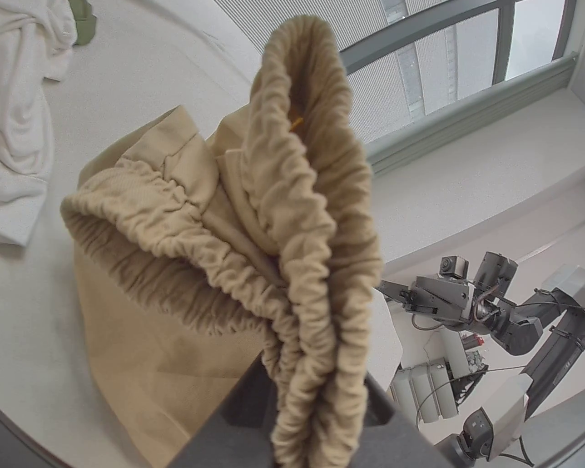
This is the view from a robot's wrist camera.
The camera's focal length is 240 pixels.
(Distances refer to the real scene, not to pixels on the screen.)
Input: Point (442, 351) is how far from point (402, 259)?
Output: 4.0 feet
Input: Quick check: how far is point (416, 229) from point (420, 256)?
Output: 1.0 feet
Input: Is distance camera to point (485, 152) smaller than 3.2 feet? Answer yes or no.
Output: no
